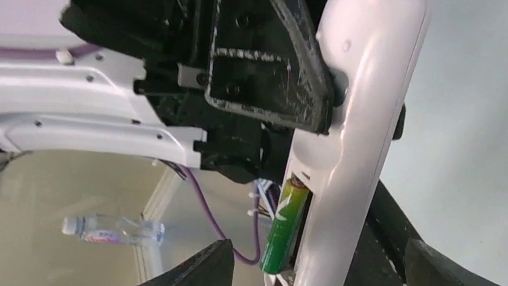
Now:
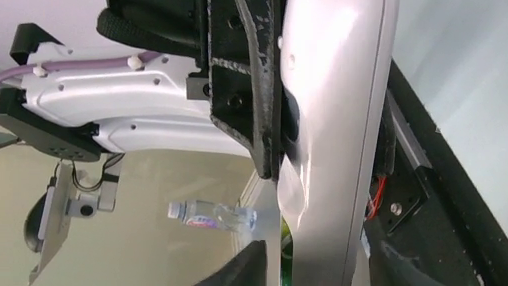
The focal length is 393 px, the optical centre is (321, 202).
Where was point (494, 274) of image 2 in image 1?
[402, 258]
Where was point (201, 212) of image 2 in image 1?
[102, 227]
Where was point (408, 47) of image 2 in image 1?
hidden
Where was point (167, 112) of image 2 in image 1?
[91, 112]
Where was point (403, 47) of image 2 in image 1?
hidden
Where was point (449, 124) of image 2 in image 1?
hidden
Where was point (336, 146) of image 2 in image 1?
moved
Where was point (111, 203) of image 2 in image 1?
out of view
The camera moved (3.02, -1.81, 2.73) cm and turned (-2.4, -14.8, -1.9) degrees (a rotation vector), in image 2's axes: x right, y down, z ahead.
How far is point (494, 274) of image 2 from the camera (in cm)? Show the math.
Match in image 1: (402, 258)
Lens distortion: small
With the camera's turn undone = (402, 258) rotated by (2.4, 14.8, 1.9) degrees = (514, 250)
Disparity in y = 250 - 274 = -24 px
Pixels from centre = 250 - 202 = 48 px
Depth = (focal length * move down - pixels from centre * move ahead) / disparity = (393 * (-1.81) - 48 * 2.73) / (-24) = (-711.33 - 131.04) / (-24) = -842.37 / (-24) = 35.1 cm
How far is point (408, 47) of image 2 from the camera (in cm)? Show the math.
Match in image 1: hidden, so can't triangulate
Estimated depth ≈ 49.7 cm
